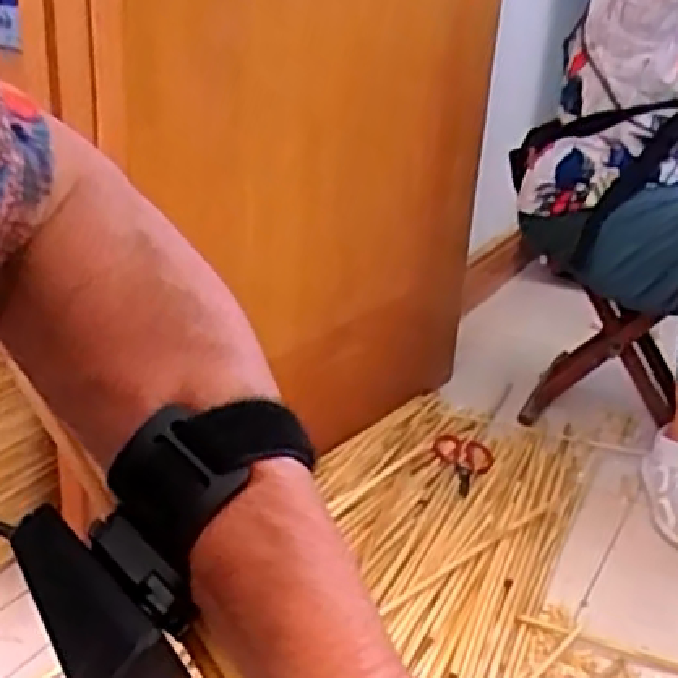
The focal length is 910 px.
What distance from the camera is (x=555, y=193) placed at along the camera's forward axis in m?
1.359

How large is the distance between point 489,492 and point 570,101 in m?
0.584

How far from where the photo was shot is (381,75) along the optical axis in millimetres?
1275

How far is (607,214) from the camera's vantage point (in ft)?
4.352

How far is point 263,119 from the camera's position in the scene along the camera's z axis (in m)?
1.130

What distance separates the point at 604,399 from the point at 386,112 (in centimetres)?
67.3

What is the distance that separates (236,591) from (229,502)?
0.025 metres

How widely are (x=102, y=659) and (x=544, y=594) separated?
93.2 cm

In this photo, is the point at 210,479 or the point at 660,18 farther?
the point at 660,18

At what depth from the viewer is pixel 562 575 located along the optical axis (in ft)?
3.775

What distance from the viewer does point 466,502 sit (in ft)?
4.089

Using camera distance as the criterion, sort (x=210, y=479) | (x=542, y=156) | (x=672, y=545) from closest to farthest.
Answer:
(x=210, y=479) < (x=672, y=545) < (x=542, y=156)

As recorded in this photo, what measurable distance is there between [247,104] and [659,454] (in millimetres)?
749

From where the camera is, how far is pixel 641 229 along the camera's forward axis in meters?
1.257

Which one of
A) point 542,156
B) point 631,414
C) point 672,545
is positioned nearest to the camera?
point 672,545

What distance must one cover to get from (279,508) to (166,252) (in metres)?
0.097

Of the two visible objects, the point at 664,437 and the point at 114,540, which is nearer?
the point at 114,540

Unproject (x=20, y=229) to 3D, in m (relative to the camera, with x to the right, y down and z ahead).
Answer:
(-0.097, -0.033, 0.279)

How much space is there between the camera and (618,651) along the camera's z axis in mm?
1022

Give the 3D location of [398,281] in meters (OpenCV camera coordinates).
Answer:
(0.097, -0.093, 1.505)

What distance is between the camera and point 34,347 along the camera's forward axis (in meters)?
0.297

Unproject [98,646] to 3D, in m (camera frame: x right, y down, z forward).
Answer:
(-0.070, 0.089, 0.257)

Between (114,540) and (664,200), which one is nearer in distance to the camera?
(114,540)
